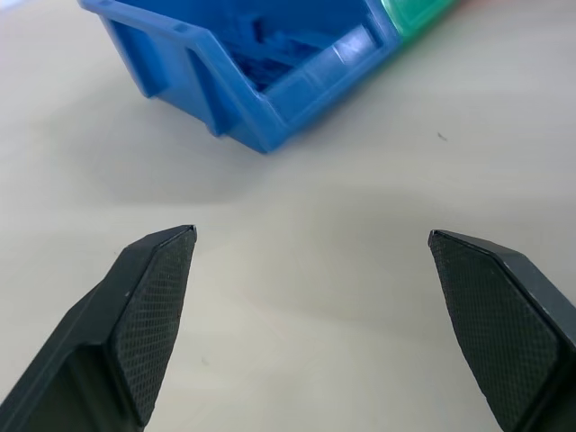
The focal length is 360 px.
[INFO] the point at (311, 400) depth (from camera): 11.8 centimetres
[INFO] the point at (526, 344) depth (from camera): 6.4 centimetres
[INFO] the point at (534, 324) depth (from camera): 6.2 centimetres
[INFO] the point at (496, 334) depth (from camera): 7.1 centimetres
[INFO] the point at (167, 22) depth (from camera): 18.9 centimetres
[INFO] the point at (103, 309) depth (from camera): 6.1 centimetres
